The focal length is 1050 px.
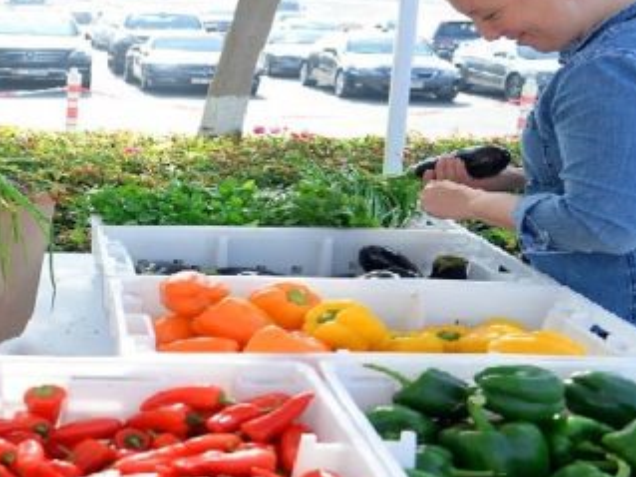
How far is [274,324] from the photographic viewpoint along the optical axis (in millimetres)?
2855

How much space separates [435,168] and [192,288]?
34.5 inches

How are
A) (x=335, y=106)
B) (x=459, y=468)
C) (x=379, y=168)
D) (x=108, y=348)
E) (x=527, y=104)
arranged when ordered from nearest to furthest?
(x=459, y=468) < (x=108, y=348) < (x=379, y=168) < (x=527, y=104) < (x=335, y=106)

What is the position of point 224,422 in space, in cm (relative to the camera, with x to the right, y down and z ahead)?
(-19, 37, 214)

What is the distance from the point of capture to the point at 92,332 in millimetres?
3020

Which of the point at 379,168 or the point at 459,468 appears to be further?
the point at 379,168

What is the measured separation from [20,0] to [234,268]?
5266 centimetres

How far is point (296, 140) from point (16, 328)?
5.06m

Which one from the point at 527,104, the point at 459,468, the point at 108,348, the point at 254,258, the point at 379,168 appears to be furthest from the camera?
the point at 527,104

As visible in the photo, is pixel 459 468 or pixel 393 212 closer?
pixel 459 468

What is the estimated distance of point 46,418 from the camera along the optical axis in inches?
83.0

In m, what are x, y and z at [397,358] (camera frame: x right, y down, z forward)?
(0.16, 0.27, 2.48)

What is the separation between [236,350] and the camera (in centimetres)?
267

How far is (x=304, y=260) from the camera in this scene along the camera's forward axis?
3870 millimetres

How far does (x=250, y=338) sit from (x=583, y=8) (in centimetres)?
109

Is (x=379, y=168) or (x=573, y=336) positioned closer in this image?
(x=573, y=336)

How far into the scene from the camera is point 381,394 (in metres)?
2.45

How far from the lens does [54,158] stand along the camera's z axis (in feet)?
18.7

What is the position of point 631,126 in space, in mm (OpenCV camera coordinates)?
(621, -232, 2399)

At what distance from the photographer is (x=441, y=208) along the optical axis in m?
2.97

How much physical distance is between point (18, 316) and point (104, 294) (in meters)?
0.62

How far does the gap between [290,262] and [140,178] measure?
185 cm

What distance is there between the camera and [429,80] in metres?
21.8
